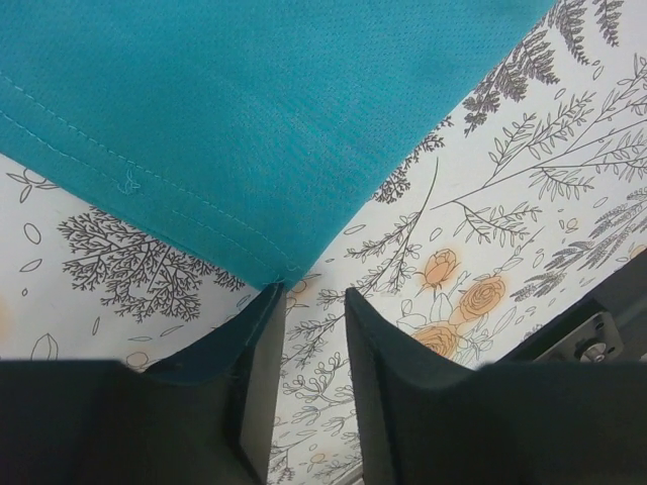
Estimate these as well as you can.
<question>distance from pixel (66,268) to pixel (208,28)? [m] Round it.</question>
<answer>0.09</answer>
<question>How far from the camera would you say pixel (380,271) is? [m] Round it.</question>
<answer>0.17</answer>
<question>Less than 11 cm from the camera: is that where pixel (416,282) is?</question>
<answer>no</answer>
